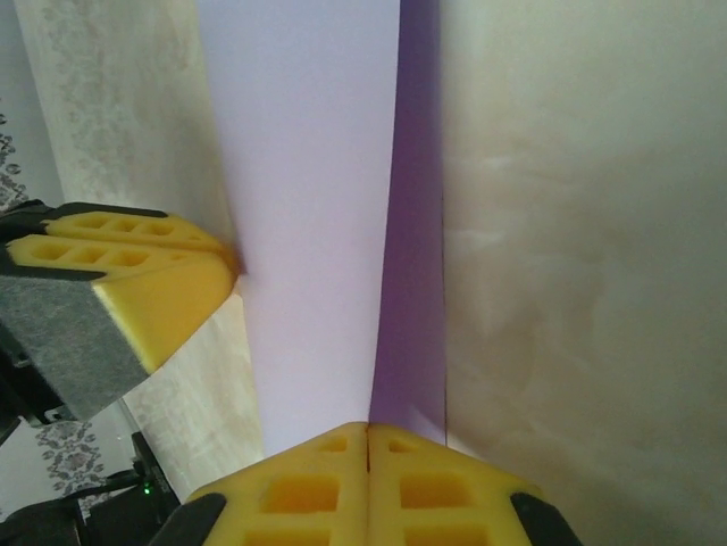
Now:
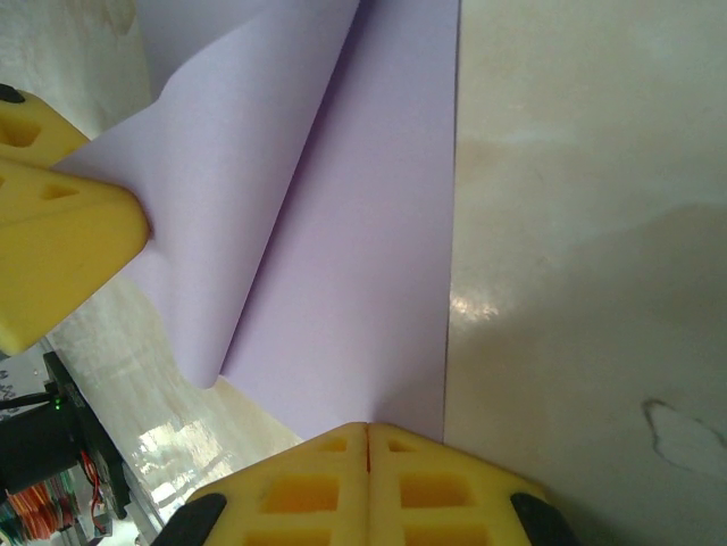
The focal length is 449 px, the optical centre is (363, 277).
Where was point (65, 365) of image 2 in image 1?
[151, 447]
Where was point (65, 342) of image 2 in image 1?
[153, 432]
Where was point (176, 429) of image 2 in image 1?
out of view
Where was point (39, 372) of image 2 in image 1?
[121, 438]
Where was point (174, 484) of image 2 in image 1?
out of view
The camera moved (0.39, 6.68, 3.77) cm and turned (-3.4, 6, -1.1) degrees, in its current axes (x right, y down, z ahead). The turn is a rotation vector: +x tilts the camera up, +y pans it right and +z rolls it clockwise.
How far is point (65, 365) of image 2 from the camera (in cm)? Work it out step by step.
Same point in image 1: (151, 447)
Lens distortion: small
Corrected for the turn = (151, 447) rotated by (3.4, -6, 1.1) degrees = (92, 421)
Shift in y = 421 - 365 = 56 px
Pixels from centre = 421 - 277 = 144 px
Depth = (focal length * move down - pixels from centre * move ahead) / shift = (449 * 6.68 - 144 * 3.77) / 56 = (2999.32 - 542.88) / 56 = 2456.44 / 56 = 43.9 cm
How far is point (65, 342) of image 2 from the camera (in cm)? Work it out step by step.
Same point in image 1: (153, 432)
Lens distortion: small
Corrected for the turn = (153, 432) rotated by (3.4, -6, 1.1) degrees = (94, 406)
Shift in y = 406 - 342 = 64 px
Pixels from centre = 406 - 277 = 129 px
Depth = (focal length * move down - pixels from centre * move ahead) / shift = (449 * 6.68 - 129 * 3.77) / 64 = (2999.32 - 486.33) / 64 = 2512.99 / 64 = 39.3 cm
